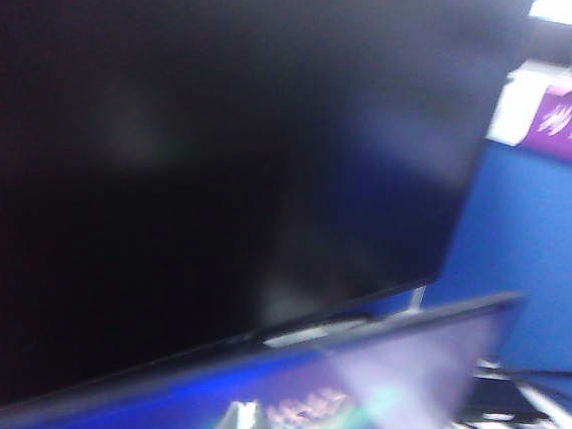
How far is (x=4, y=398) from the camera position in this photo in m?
0.32

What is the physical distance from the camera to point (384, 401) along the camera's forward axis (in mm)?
320

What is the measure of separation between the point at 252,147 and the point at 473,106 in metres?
0.26

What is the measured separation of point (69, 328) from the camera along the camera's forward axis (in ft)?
1.05

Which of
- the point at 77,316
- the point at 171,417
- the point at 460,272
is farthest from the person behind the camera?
the point at 460,272

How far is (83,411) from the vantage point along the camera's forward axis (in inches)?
7.36

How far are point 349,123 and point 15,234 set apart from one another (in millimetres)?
252

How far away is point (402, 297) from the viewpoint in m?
0.83

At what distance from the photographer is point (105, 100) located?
0.26 m

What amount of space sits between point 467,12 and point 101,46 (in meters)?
0.30

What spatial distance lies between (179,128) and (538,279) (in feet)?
2.02

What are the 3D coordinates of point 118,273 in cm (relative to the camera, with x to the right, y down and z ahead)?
(-11.7, 4.1, 32.1)

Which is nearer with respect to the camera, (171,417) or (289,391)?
(171,417)

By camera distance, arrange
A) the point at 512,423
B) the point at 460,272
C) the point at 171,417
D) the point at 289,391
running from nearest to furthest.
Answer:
1. the point at 171,417
2. the point at 289,391
3. the point at 512,423
4. the point at 460,272

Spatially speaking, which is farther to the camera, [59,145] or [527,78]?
[527,78]

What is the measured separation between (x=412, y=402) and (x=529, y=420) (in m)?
0.33

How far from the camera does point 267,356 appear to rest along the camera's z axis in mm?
239

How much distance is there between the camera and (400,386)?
1.050ft

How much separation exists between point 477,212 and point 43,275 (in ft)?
2.14

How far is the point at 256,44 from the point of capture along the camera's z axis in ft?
0.98

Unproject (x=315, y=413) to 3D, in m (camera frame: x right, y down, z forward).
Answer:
(0.018, 0.124, 0.282)

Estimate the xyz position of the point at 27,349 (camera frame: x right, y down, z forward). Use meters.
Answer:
(-0.175, 0.092, 0.310)

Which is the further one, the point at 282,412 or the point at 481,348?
the point at 481,348
